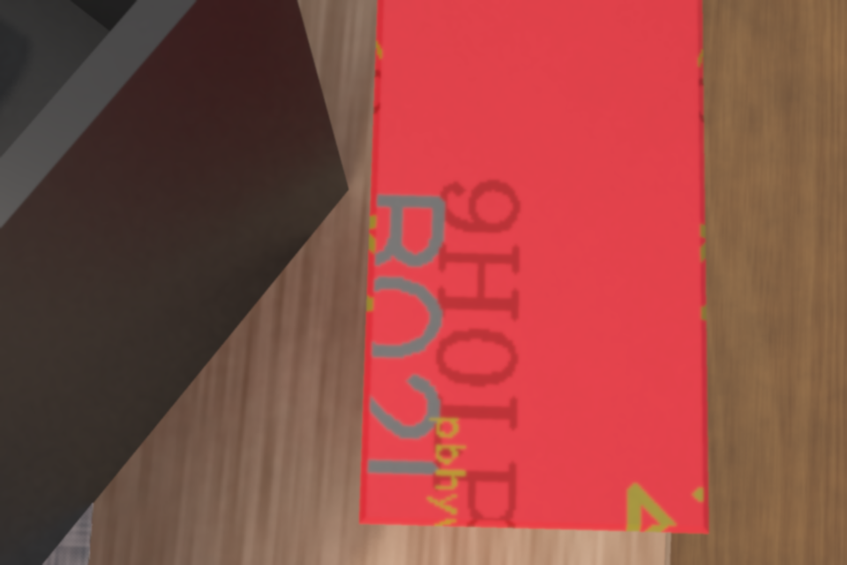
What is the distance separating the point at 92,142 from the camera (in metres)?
0.164

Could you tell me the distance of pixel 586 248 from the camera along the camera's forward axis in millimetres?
129

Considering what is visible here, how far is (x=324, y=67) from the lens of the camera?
0.338m

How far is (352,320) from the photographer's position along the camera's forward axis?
326 millimetres

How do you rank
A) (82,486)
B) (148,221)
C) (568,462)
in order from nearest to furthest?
(568,462)
(148,221)
(82,486)

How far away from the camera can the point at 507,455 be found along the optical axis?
4.94 inches

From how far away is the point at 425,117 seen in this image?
132 mm

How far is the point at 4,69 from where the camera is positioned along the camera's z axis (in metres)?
0.335

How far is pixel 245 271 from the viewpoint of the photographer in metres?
0.292

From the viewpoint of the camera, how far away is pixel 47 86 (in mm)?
334

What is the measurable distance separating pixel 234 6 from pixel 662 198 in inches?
3.14

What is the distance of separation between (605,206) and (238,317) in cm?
20.4

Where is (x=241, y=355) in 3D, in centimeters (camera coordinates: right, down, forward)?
(-5.2, 2.1, 32.5)

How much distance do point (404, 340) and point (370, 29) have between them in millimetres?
229

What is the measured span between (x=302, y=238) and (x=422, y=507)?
0.204m

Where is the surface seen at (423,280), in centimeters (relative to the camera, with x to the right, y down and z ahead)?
(0.0, 0.0, 12.9)

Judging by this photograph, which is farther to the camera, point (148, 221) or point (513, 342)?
point (148, 221)

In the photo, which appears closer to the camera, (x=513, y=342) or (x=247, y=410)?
(x=513, y=342)

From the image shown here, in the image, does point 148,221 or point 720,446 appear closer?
point 148,221

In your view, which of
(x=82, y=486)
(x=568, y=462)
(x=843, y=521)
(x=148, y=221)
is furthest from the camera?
(x=843, y=521)

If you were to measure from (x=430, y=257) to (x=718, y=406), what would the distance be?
35.49 inches

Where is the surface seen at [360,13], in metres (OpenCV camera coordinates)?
(-0.019, -0.081, 0.341)

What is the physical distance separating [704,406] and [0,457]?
0.496 feet
